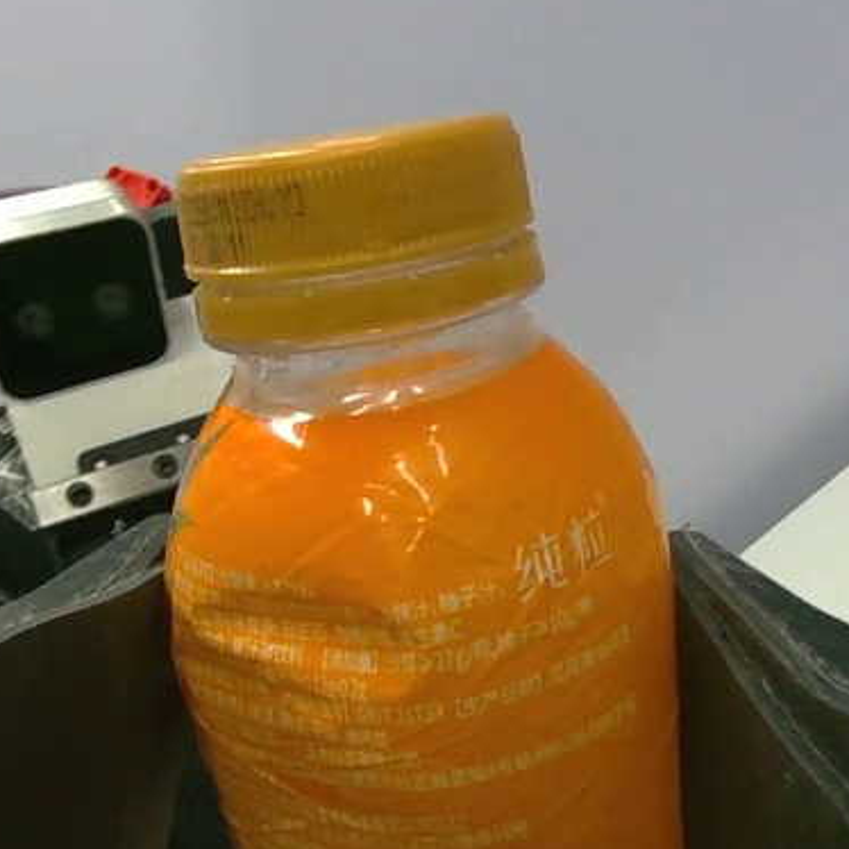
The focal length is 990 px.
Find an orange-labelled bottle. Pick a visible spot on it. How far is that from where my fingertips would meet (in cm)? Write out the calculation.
Where the fingertips would meet: pixel (426, 544), depth ≈ 14.9 cm
Orange-labelled bottle: pixel (423, 589), depth ≈ 9.6 cm
Forward = object depth - fingertip depth = 9.6 - 14.9 = -5.3 cm
Right of the fingertips ≈ 0.1 cm
Down from the fingertips ≈ -0.2 cm
Total distance = sqrt(forward^2 + right^2 + down^2) = sqrt((-5.3)^2 + 0.1^2 + (-0.2)^2) = 5.3 cm
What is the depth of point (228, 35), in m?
0.68
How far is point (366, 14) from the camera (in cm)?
69.9
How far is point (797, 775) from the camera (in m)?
0.07
